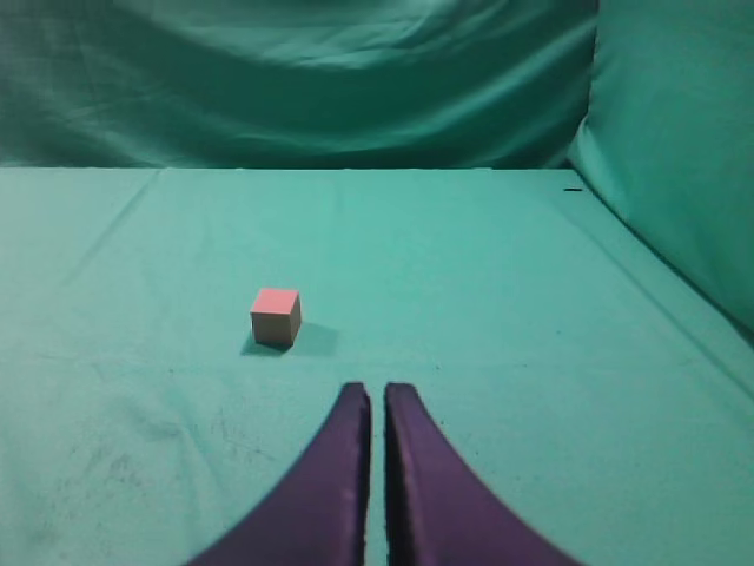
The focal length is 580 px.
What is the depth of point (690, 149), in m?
0.52
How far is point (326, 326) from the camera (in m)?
0.48
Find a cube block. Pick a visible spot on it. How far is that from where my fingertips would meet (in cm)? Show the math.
Where the fingertips would meet: at (374, 382), depth: about 12.1 cm
Cube block: at (276, 311), depth: about 44.2 cm
Forward = object depth - fingertip depth = 44.2 - 12.1 = 32.1 cm
Right of the fingertips: about -7.8 cm
Down from the fingertips: about 1.3 cm
Straight-line distance = sqrt(forward^2 + right^2 + down^2) = sqrt(32.1^2 + (-7.8)^2 + 1.3^2) = 33.1 cm
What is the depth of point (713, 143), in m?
0.49
